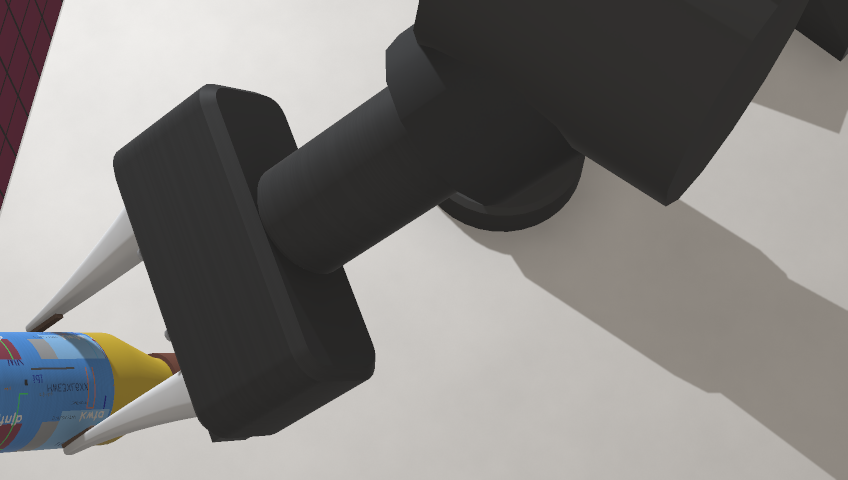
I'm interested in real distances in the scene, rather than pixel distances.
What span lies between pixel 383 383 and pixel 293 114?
213mm

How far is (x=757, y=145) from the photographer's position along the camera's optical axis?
3.657 feet

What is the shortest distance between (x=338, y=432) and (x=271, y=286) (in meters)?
0.489

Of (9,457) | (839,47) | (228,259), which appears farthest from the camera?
(839,47)

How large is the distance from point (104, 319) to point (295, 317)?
53.8cm

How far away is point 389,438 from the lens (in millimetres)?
1026

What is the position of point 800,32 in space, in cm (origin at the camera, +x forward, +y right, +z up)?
(115.2, 27.7, 15.3)

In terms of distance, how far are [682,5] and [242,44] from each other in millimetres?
723

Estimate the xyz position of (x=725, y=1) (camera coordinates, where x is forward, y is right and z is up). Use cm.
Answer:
(45.6, 8.8, 6.9)

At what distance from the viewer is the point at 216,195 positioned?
22.33 inches

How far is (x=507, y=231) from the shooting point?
1081 millimetres

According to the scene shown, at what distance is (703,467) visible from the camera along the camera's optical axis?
102.0 cm

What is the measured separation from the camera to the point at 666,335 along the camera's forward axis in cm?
105.7

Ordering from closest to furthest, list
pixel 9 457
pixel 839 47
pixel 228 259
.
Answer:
pixel 228 259 → pixel 9 457 → pixel 839 47

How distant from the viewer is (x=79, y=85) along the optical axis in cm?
113.0

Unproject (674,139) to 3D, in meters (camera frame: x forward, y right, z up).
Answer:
(0.463, 0.074, 0.030)

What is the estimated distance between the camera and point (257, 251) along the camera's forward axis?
0.556 meters

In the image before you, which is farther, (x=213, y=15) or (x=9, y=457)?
(x=213, y=15)

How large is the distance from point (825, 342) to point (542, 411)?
19.8 cm

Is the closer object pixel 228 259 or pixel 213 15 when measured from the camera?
pixel 228 259

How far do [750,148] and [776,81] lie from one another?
0.195 feet

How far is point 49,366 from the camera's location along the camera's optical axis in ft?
2.032
